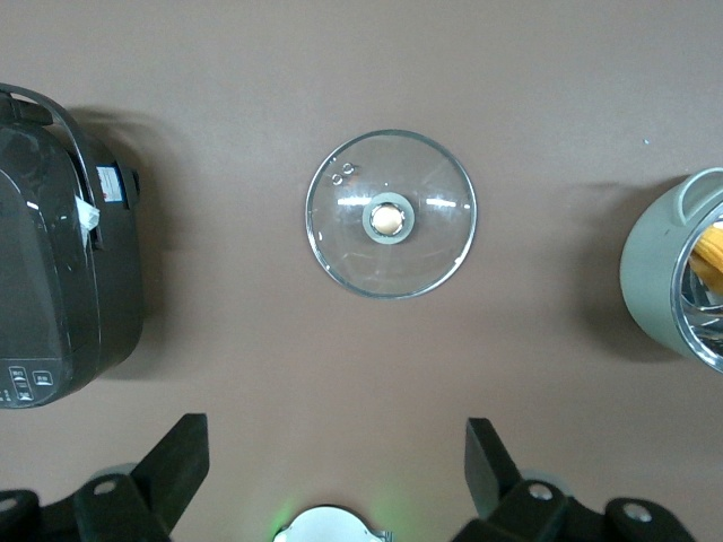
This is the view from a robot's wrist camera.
Input: how much do i slide the jaws over and up or down so they're lined up on the lid near (390, 200)
Output: 43 millimetres to the right, then 125 millimetres up
Input: Along the gripper's pointing direction, would the lid near (390, 200) lie beyond a 600 millimetres advance? True or false?
Output: False
